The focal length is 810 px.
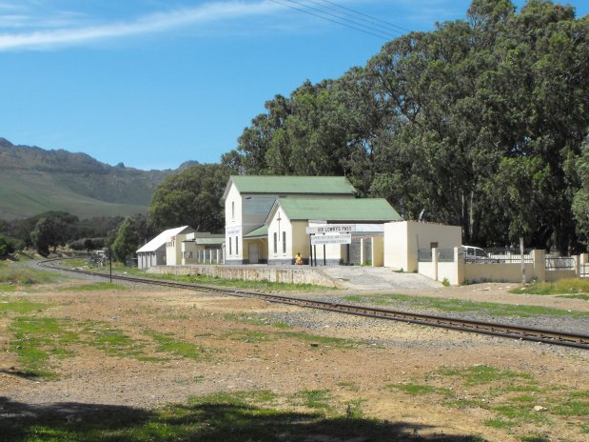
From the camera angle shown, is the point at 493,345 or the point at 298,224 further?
the point at 298,224

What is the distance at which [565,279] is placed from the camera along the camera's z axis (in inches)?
1476

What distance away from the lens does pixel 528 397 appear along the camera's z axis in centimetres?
997

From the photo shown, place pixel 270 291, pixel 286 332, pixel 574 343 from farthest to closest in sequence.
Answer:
pixel 270 291 → pixel 286 332 → pixel 574 343

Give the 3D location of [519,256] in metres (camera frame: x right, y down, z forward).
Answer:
(11.52, 1.84, 41.99)

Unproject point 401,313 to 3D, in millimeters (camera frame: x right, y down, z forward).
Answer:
(3022, 2640, 23084)

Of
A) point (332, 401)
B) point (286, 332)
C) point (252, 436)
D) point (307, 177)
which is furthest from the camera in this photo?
point (307, 177)

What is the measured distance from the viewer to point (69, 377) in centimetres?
1170

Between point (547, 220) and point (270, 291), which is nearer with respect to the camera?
point (270, 291)

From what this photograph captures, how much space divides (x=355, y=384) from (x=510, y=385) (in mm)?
2064

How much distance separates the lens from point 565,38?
5112 centimetres

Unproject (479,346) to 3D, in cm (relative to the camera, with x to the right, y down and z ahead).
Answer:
(356, 242, 1577)

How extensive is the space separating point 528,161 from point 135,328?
124ft

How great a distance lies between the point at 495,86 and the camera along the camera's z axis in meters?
55.4

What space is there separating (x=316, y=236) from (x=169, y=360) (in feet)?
139

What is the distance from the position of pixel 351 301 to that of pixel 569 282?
10352mm

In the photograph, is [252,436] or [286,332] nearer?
[252,436]

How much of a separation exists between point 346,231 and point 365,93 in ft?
73.8

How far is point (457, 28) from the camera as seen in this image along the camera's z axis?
215 feet

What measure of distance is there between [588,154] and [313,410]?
1563 inches

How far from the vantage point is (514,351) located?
14.7 m

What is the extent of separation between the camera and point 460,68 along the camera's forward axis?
60621 mm

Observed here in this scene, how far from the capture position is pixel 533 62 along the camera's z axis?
176 ft
